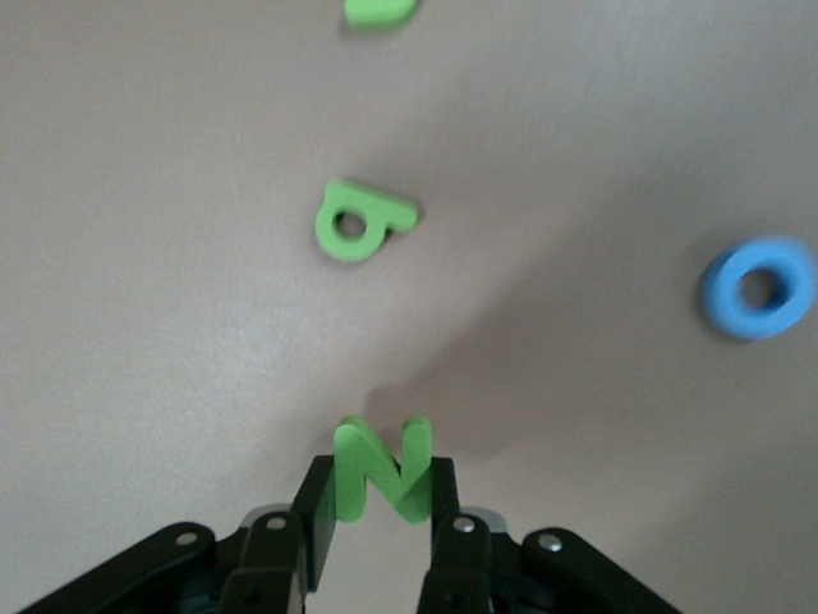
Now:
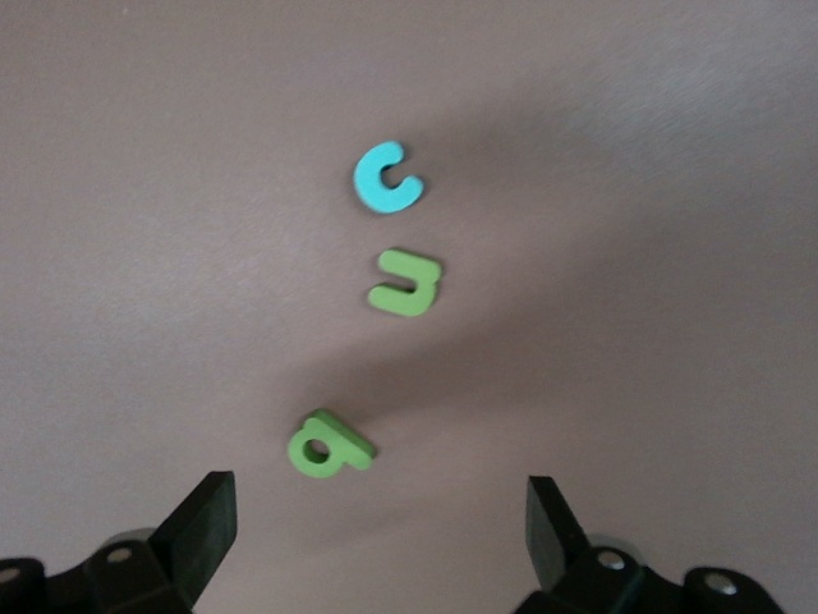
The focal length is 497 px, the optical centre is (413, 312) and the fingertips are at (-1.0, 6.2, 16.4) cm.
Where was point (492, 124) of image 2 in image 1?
out of view
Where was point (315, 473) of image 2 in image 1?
[356, 255]
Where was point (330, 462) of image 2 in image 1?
[370, 234]
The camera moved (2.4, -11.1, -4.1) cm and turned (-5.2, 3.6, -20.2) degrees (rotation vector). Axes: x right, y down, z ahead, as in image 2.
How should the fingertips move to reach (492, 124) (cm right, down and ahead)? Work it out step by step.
Match in image 1: out of view, so can't triangulate
Depth by eye ≈ 18.7 cm
Right of the camera = (x − centre x) × depth ÷ focal length = (492 − 413) × 18.7 ÷ 497 = 3.0 cm
Down from the camera = (y − centre y) × depth ÷ focal length = (124 − 312) × 18.7 ÷ 497 = -7.1 cm
Offset = (right, down, depth) − fingertips = (3.0, -7.1, 18.7) − (-1.0, 6.2, 16.4) = (4.0, -13.3, 2.3) cm
Would closing now pinch that exact spot? no
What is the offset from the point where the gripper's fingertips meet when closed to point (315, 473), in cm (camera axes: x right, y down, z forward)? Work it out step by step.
Match in image 1: (356, 255)
Lens distortion: small
Corrected for the turn = (356, 255) rotated by (5.2, -3.6, 20.2) degrees = (355, 187)
Disparity in y = 187 − 473 = -286 px
Pixels from centre = 187 − 312 = -125 px
Depth = (focal length × move down − pixels from centre × move ahead) ÷ disparity = (497 × (-11.1) − (-125) × (-4.1)) ÷ (-286) = (-5516.7 − 512.5) ÷ (-286) = -6029.2 ÷ (-286) = 21.1 cm
Right of the camera = (x − centre x) × depth ÷ focal length = (315 − 413) × 21.1 ÷ 497 = -4.2 cm
Down from the camera = (y − centre y) × depth ÷ focal length = (473 − 312) × 21.1 ÷ 497 = 6.8 cm
Offset = (right, down, depth) − fingertips = (-4.2, 6.8, 21.1) − (-1.0, 6.2, 16.4) = (-3.2, 0.6, 4.7) cm
Would closing now pinch that exact spot? no
